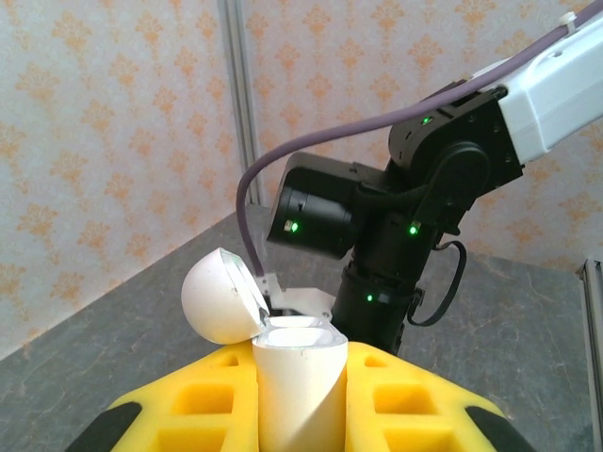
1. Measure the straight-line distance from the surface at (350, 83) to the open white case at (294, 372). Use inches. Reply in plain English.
Straight-line distance, the surface at (350, 83) to the open white case at (294, 372): 29.2 in.
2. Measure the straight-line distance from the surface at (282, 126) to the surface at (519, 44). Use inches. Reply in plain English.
Straight-line distance, the surface at (282, 126) to the surface at (519, 44): 19.0 in.
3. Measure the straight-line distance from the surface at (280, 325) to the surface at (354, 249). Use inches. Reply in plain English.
Straight-line distance, the surface at (280, 325) to the surface at (354, 249): 8.1 in.
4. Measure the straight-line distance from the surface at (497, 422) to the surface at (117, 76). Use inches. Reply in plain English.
Straight-line distance, the surface at (497, 422) to the surface at (117, 76): 28.2 in.
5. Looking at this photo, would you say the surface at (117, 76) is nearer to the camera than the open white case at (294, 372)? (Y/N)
N
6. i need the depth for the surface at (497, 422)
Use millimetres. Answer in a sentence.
Looking through the camera, the surface at (497, 422) is about 57 mm away.
